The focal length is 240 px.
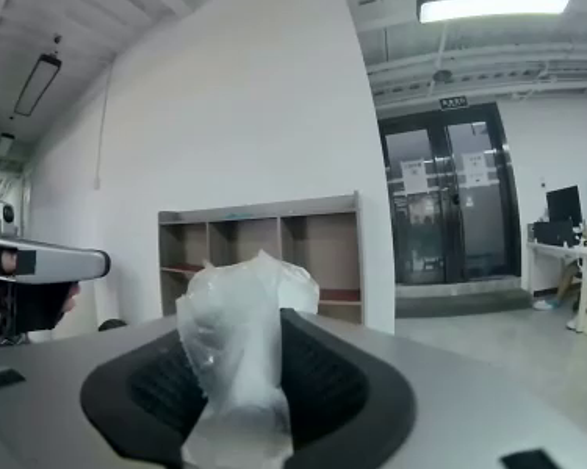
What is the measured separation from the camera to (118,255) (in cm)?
134.1

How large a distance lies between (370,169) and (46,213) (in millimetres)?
3570

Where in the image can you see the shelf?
[259,244]

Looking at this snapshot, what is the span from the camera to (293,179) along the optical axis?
0.90m

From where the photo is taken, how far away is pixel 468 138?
2827 mm

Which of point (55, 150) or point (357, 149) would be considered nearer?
point (357, 149)

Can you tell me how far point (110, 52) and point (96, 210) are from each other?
1522 millimetres

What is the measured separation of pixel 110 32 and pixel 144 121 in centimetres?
110.4

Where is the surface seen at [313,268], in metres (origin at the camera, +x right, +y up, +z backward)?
(0.076, -0.125, -0.885)

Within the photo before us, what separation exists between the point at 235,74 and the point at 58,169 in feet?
8.42

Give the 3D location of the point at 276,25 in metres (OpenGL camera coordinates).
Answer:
(-0.052, 1.001, -0.873)

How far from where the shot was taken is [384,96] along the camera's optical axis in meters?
2.81

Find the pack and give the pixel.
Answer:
(235,347)

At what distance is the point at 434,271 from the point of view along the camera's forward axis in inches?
124.24

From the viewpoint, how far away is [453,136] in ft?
9.55

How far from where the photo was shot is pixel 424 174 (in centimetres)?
312.1

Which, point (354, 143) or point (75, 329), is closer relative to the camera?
point (354, 143)

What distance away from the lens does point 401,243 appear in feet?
10.85

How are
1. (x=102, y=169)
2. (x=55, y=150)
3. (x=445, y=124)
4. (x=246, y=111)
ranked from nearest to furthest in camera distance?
1. (x=246, y=111)
2. (x=102, y=169)
3. (x=55, y=150)
4. (x=445, y=124)
